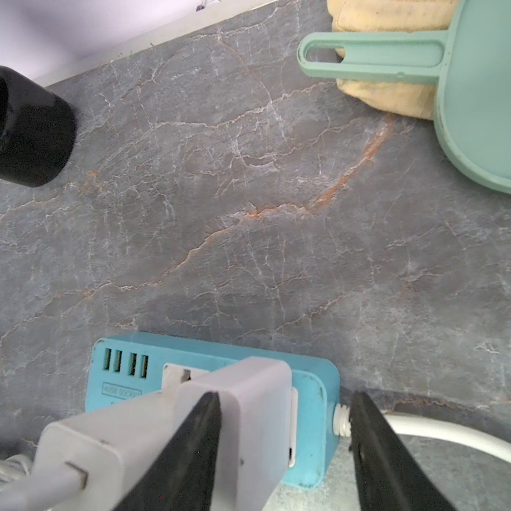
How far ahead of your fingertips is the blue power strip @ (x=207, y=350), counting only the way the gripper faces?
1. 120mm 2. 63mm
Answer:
2
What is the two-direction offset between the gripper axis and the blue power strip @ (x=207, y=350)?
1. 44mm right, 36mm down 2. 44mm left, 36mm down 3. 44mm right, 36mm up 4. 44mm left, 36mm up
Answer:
2
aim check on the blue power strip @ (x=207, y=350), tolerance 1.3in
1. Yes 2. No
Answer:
2
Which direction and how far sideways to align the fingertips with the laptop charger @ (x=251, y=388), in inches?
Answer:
0.4in left
